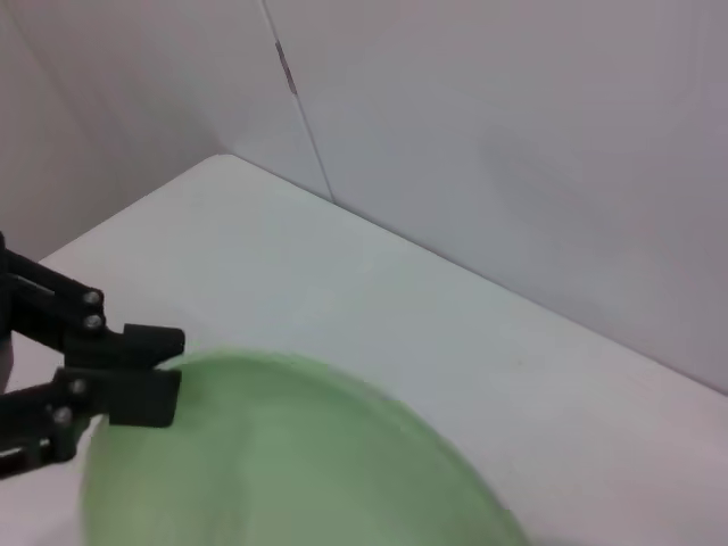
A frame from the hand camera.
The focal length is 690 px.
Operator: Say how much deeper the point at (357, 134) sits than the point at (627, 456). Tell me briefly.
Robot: Estimated 14 cm.
